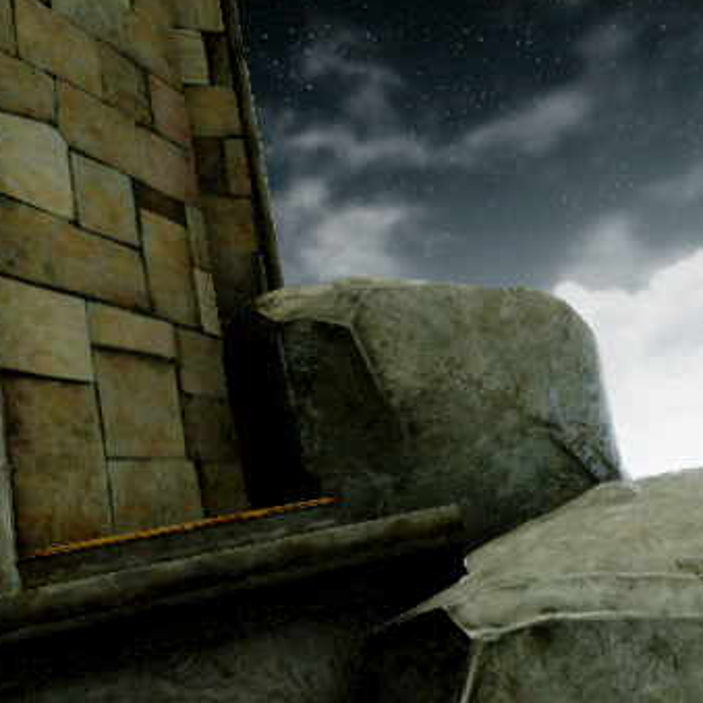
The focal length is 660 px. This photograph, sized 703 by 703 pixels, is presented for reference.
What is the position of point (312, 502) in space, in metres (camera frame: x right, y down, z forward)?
(-0.16, 0.68, 2.97)

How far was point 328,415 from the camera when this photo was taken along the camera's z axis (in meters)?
3.46

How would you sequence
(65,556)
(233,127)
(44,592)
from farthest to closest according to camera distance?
(233,127)
(65,556)
(44,592)

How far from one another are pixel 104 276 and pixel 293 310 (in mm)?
951

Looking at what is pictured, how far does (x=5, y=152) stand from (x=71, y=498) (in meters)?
1.62

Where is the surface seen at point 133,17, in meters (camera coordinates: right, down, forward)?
(-1.30, -2.04, 4.56)

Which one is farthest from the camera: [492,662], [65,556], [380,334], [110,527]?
[380,334]

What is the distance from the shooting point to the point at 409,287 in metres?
3.74

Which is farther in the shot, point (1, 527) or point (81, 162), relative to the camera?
point (81, 162)

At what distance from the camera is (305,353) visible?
350 cm

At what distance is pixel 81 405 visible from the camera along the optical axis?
3.26 meters

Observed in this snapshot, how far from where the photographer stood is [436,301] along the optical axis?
374cm

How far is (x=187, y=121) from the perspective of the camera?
15.4ft

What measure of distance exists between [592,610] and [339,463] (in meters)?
1.61

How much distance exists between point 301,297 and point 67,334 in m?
1.13

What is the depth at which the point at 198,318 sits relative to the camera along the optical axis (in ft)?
13.6

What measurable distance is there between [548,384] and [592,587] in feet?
6.46

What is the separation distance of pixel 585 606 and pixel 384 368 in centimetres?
164

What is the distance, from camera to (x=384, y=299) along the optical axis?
11.8 feet

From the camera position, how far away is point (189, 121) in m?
4.69

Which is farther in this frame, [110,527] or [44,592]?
[110,527]

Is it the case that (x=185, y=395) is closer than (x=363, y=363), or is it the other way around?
(x=363, y=363)

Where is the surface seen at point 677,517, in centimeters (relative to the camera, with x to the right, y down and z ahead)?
(147, 75, 277)
